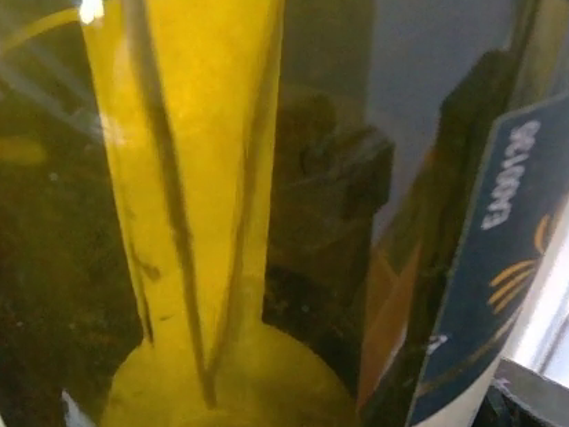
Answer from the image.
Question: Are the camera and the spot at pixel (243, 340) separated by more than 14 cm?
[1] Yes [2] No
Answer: 2

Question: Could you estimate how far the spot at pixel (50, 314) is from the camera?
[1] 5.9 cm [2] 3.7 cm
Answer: 1

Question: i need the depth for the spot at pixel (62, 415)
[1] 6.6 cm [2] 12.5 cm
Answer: 1

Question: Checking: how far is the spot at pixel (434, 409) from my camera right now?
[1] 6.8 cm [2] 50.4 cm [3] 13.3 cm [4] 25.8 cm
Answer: 1

